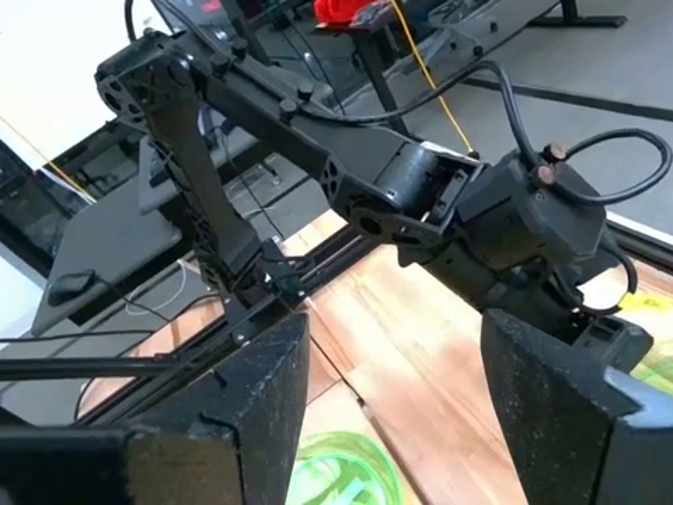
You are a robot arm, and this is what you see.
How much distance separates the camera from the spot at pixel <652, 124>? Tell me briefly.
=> Around 1.902 meters.
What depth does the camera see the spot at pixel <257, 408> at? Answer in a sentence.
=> The depth is 0.066 meters.
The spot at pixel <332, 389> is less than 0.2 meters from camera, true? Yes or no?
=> no
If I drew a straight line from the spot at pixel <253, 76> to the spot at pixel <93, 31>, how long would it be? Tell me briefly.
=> Straight line: 2.934 meters.
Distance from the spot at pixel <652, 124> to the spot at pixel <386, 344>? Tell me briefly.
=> roughly 1.997 meters
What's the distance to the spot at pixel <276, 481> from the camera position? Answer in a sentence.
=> Its depth is about 0.078 meters.
